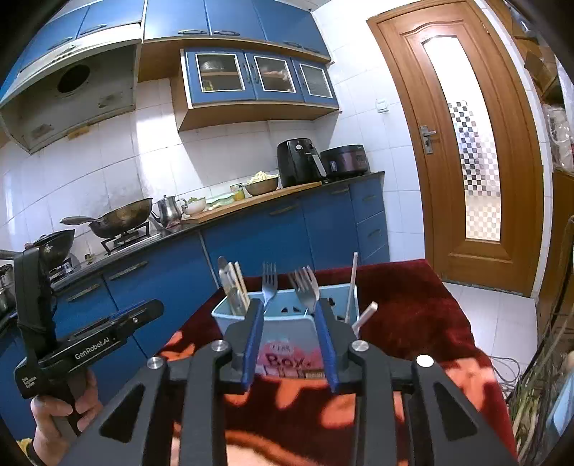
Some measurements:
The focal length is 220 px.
Input: The wok seen at x=121, y=218 is how far from the camera in mm? Tell me briefly.
Output: 649 mm, roughly.
Input: The red blanket seen at x=412, y=322 or the light blue utensil holder seen at x=290, y=337: which one is farther away from the camera? Tell me briefly.
Output: The red blanket.
Input: i need the depth for the knife seen at x=231, y=288
Use mm. Answer in a sentence.
Output: Its depth is about 322 mm.
Input: How far off is the air fryer seen at x=297, y=163 from whoever took this picture in mm? Tell me briefly.
Output: Approximately 1182 mm.
Input: Who's closer to the camera, the point at x=440, y=314 or the point at x=257, y=245? Answer in a sentence.
Output: It looks like the point at x=440, y=314 is nearer.
Input: In this picture, how far from the camera is the point at x=450, y=350 in mm? Answer in a sentence.
Output: Its depth is about 224 mm.
Input: Looking at this photo, is the point at x=322, y=132 or the point at x=239, y=387 farther from where the picture was taken? Answer in a sentence.
Output: It's the point at x=322, y=132.
